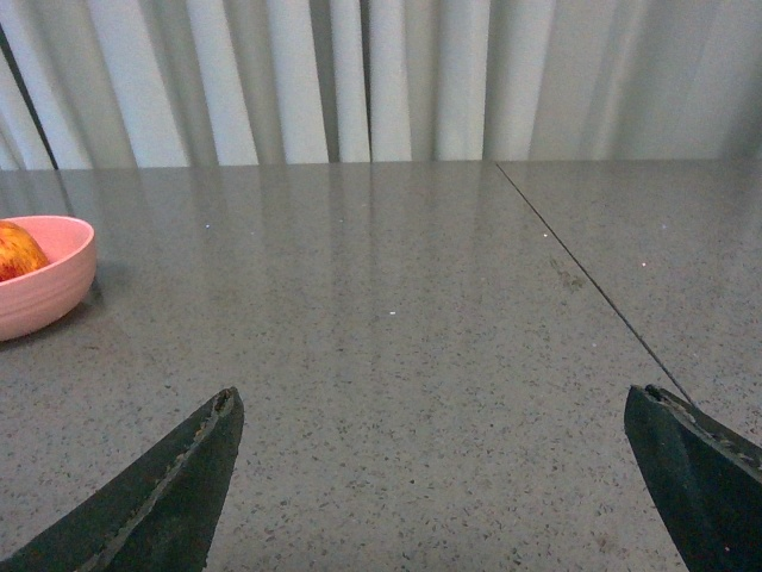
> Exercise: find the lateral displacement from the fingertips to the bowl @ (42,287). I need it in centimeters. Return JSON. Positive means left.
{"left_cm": 22.5}
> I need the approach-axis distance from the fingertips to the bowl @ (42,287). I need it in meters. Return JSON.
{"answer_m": 0.184}
